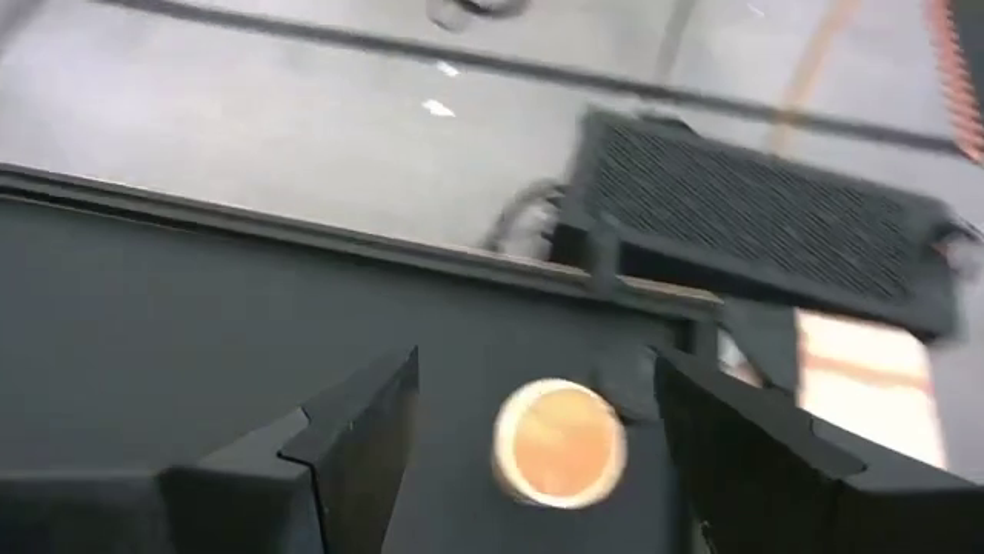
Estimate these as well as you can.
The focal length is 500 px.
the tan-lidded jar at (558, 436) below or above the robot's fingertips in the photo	Below.
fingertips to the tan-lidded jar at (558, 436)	0.020 meters to the right; 0.098 meters down; 0.100 meters forward.
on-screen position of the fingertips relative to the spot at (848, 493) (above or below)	Above.
